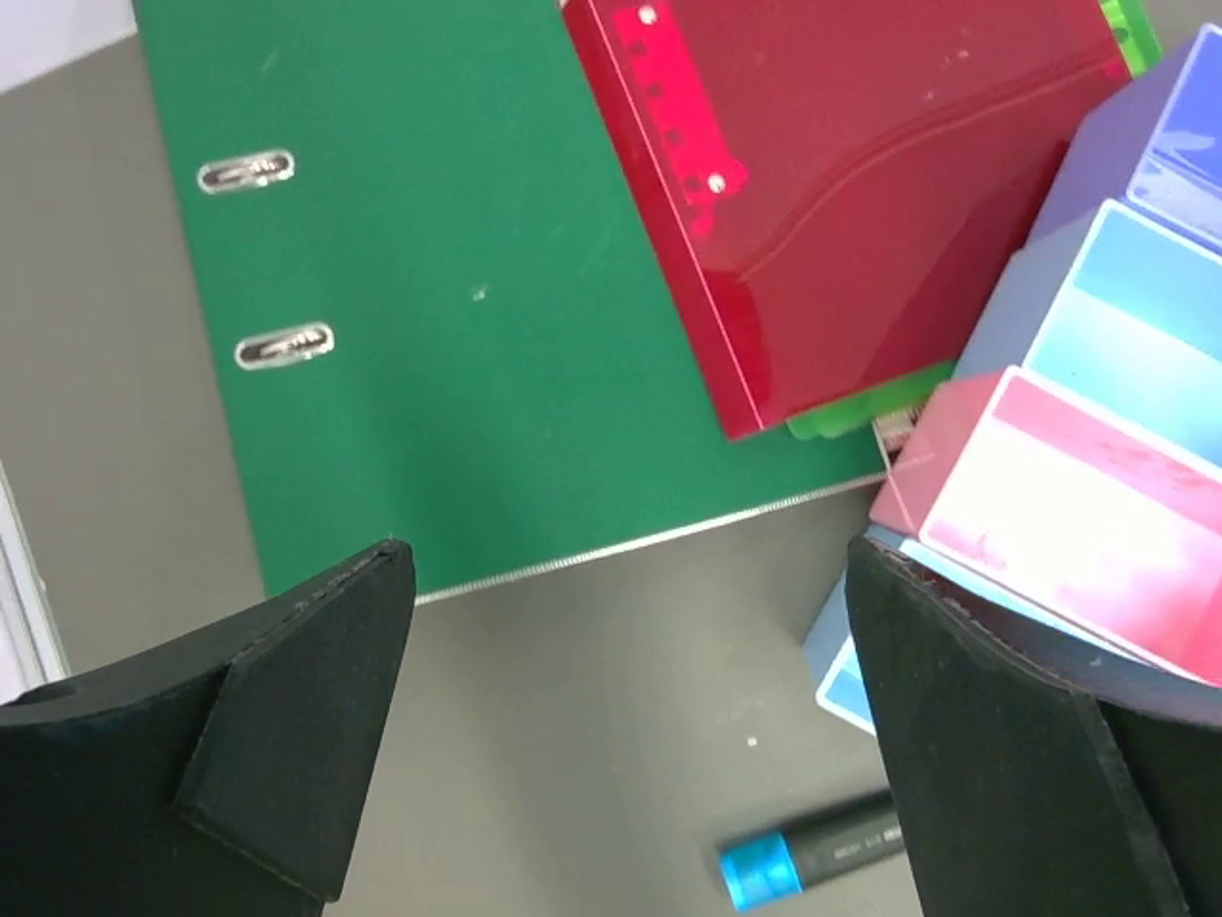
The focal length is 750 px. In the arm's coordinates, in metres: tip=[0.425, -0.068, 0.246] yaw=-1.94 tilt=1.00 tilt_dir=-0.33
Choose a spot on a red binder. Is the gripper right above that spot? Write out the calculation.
Red binder: at (842, 163)
Where the gripper would land: (664, 555)
Gap right in the image ≈ 0.086 m
Gap up in the image ≈ 0.179 m
Image right, in the arm's axes = (cos(yaw), sin(yaw)) = (cos(-1.94), sin(-1.94)) = (-0.361, -0.933)
Image up, in the arm's axes = (-sin(yaw), cos(yaw)) = (0.933, -0.361)
Move = gap right × image right + gap up × image up = 0.086 × (-0.361, -0.933) + 0.179 × (0.933, -0.361) = (0.136, -0.145) m
Goal = tip + move = (0.425, -0.068) + (0.136, -0.145) = (0.561, -0.213) m
Distance to move = √(0.136² + (-0.145)²) = 0.199 m
Lined up (within 0.02 m)? 0.199 ≥ 0.02, so no
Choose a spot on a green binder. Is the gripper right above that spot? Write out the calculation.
Green binder: at (499, 409)
Where the gripper would land: (664, 555)
Gap right in the image ≈ -0.068 m
Gap up in the image ≈ 0.062 m
Image right, in the arm's axes = (cos(yaw), sin(yaw)) = (cos(-1.94), sin(-1.94)) = (-0.361, -0.933)
Image up, in the arm's axes = (-sin(yaw), cos(yaw)) = (0.933, -0.361)
Move = gap right × image right + gap up × image up = -0.068 × (-0.361, -0.933) + 0.062 × (0.933, -0.361) = (0.082, 0.041) m
Goal = tip + move = (0.425, -0.068) + (0.082, 0.041) = (0.507, -0.027) m
Distance to move = √(0.082² + 0.041²) = 0.092 m
Lined up (within 0.02 m)? 0.092 ≥ 0.02, so no
